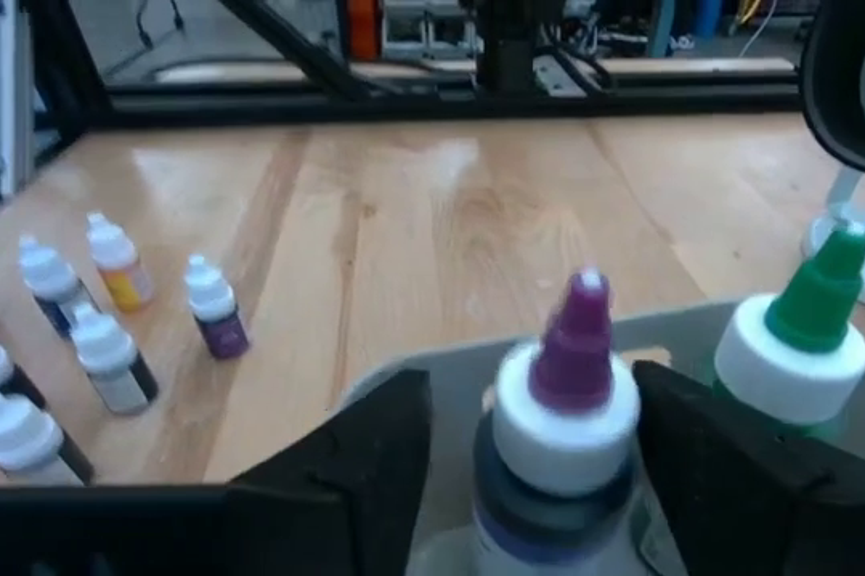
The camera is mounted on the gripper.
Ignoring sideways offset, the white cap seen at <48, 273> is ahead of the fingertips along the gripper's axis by 117 mm.
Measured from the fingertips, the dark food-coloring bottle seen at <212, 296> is 166 mm away.
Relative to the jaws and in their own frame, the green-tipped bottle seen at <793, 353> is 52 mm right, 7 mm up and 1 mm back.
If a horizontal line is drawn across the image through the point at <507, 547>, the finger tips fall above it.
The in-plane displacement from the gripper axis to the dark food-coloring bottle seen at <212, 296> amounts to 125 mm left and 23 mm down.
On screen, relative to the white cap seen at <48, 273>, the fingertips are lower.
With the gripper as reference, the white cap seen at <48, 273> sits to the left.
